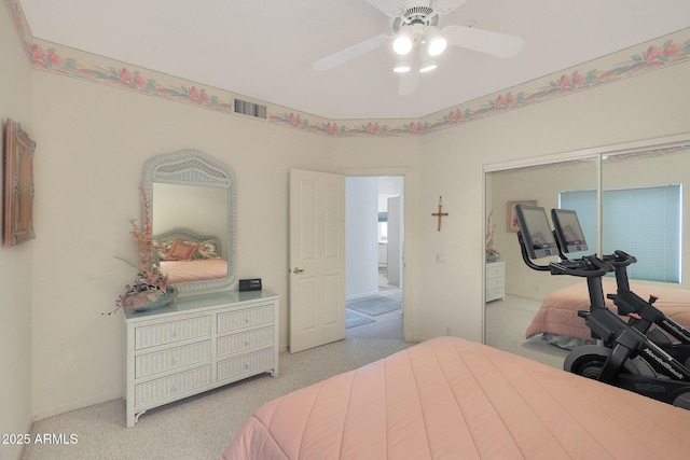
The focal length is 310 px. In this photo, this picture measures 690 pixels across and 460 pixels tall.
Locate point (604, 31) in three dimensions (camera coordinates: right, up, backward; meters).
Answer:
(1.73, 1.32, -2.06)

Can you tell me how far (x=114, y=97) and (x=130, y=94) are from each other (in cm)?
12

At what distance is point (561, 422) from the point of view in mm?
1156

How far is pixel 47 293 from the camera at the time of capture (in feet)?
7.23

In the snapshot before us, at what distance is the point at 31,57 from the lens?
2.14 m

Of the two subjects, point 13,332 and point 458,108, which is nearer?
point 13,332

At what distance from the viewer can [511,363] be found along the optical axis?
1.66m

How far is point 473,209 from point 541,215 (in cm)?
117

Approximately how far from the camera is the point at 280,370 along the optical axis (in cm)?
299

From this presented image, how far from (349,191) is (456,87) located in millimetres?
3170

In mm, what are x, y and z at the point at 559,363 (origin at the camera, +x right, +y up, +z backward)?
(1779, -1111, -2564)

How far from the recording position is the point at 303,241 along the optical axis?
3.46m

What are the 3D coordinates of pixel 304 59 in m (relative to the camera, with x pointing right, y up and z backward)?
(-0.32, 1.34, -2.42)

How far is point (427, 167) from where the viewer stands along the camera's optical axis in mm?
3611

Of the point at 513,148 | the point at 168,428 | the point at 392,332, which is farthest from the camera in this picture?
the point at 392,332

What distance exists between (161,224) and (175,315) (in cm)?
81

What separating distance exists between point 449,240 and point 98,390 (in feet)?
11.3

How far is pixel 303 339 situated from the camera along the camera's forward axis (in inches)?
136

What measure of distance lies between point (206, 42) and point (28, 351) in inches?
96.2

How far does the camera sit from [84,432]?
6.77ft

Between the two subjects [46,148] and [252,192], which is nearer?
[46,148]

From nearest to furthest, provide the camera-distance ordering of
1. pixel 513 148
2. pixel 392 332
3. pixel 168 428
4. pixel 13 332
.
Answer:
pixel 13 332
pixel 168 428
pixel 513 148
pixel 392 332

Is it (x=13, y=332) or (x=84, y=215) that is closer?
(x=13, y=332)
